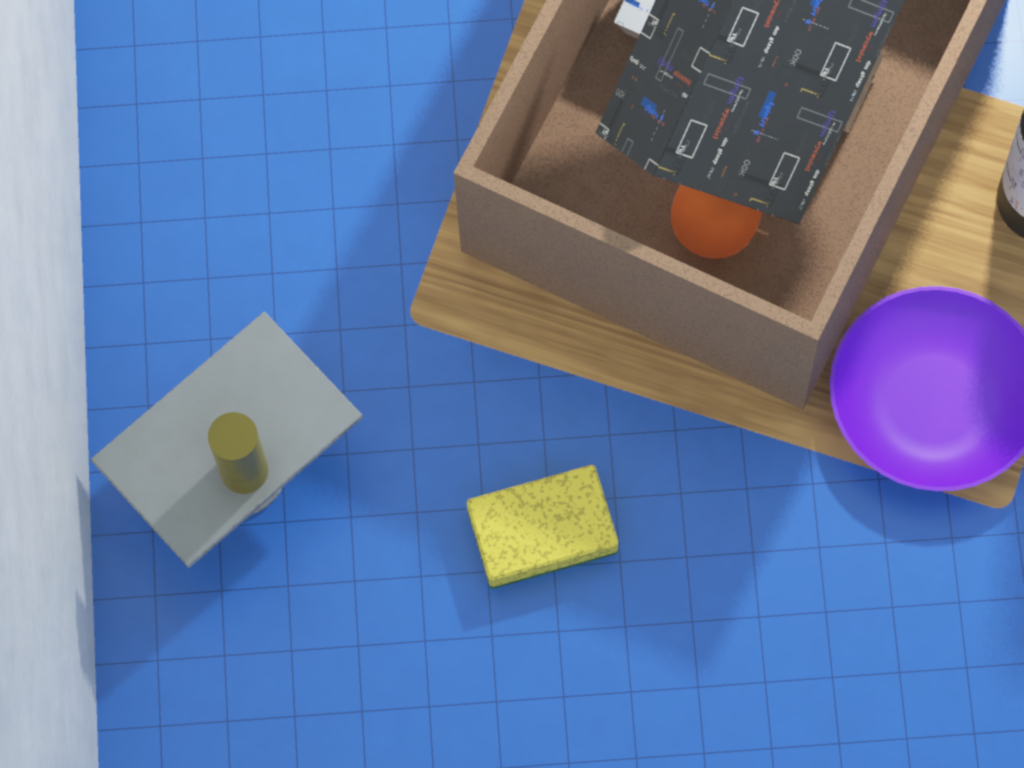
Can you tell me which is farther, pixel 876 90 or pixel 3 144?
pixel 876 90

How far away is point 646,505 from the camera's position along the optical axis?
259.9cm

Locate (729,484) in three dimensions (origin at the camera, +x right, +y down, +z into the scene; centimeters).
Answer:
(16.9, 7.8, 260.3)

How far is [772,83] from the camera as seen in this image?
2466mm

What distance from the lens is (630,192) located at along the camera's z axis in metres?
2.676

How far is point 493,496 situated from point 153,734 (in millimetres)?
316

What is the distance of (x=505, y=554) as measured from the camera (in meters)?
2.558

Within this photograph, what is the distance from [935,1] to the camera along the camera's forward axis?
2.722 meters

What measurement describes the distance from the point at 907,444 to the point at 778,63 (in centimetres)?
33.7

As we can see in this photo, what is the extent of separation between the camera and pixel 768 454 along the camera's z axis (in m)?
2.610

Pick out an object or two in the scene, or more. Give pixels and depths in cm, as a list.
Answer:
- cylinder (238, 452): 243.6 cm

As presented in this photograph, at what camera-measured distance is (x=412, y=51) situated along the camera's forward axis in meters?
2.720

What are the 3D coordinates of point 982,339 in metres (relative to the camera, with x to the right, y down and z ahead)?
(0.369, -0.035, 2.623)

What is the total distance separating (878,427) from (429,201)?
1.317 ft

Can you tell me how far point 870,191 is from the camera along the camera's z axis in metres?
2.672

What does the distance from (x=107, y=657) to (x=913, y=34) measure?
0.817 meters

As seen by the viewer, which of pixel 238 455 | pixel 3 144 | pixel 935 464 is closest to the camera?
pixel 3 144

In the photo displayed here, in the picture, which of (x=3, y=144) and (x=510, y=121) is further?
(x=510, y=121)
